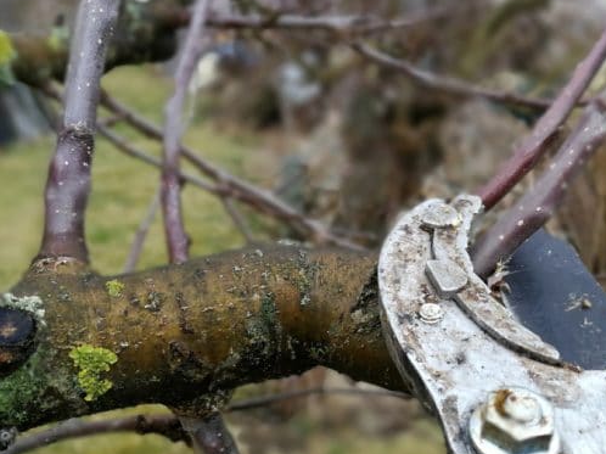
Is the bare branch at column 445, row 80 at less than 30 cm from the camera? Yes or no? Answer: No
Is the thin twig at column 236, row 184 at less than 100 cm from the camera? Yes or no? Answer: Yes
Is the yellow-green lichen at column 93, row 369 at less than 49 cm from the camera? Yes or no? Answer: Yes
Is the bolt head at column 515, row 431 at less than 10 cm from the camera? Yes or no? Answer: No
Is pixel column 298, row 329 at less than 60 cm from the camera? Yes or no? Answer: Yes
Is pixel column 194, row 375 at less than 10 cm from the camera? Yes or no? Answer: No
